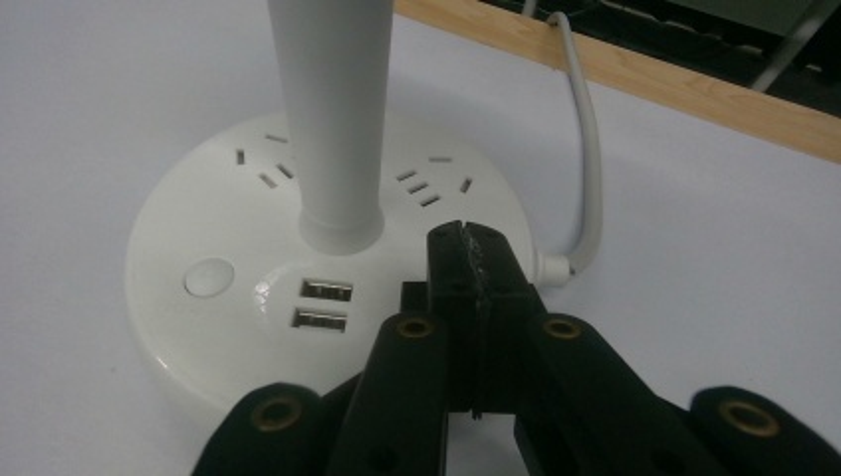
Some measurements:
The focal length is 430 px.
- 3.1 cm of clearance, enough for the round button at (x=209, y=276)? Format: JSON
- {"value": true}
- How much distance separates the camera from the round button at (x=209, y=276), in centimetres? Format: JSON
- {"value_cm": 11.2}
